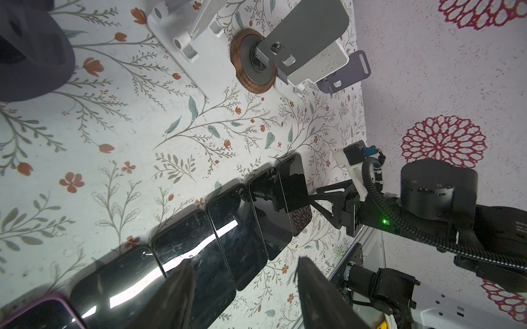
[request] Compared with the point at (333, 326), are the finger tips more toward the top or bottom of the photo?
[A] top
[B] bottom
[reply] A
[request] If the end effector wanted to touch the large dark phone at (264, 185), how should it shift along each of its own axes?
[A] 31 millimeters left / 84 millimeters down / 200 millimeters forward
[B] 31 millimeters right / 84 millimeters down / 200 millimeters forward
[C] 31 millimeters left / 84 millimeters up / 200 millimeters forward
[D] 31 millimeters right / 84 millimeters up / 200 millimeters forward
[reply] B
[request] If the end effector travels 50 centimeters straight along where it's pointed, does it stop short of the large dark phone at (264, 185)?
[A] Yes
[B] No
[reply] B
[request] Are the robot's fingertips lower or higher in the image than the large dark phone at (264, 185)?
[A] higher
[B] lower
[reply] B
